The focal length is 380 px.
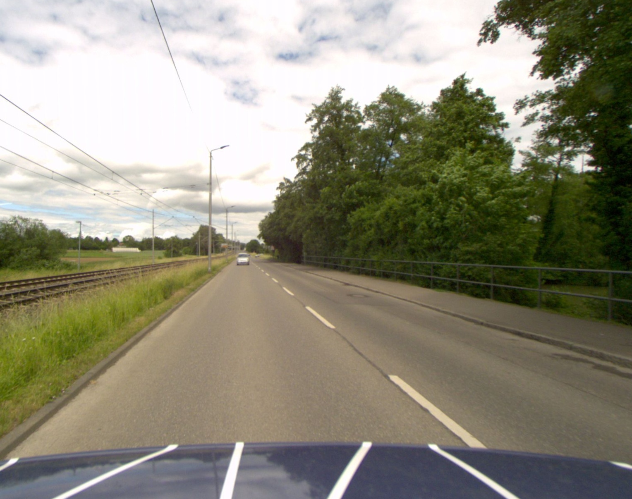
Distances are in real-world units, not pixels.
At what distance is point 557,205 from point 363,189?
28081 mm

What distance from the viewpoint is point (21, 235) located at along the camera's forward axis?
52119 millimetres

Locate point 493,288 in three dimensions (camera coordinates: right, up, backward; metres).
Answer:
(5.44, -1.27, -13.38)

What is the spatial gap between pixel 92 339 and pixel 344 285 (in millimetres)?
15502

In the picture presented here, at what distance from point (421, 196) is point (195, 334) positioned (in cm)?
1449

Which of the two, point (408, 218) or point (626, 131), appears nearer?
point (626, 131)

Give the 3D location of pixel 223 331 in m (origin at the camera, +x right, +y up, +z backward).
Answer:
(-2.00, -1.76, -7.83)

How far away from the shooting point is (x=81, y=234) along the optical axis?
33688 mm

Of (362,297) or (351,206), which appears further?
(351,206)

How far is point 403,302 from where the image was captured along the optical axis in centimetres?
1368

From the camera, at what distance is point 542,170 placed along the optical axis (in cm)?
4968

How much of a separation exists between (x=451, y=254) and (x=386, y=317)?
8452 mm

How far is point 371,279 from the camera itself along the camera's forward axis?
77.2 feet

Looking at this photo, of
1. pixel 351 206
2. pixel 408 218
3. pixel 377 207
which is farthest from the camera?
pixel 351 206

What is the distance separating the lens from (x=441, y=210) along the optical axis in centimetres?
1735

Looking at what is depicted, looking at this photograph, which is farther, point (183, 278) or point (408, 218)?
point (408, 218)

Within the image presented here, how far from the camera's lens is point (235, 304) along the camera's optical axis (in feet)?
39.1

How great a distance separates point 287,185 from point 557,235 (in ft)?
102

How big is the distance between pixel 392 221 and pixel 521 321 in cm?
1174

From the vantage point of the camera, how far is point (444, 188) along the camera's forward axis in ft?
58.1

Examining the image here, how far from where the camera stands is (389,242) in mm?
24201

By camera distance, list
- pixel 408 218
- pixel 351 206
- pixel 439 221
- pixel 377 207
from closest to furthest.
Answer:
pixel 439 221, pixel 408 218, pixel 377 207, pixel 351 206

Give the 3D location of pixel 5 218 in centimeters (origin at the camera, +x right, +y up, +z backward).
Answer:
(-4953, 498, -5166)
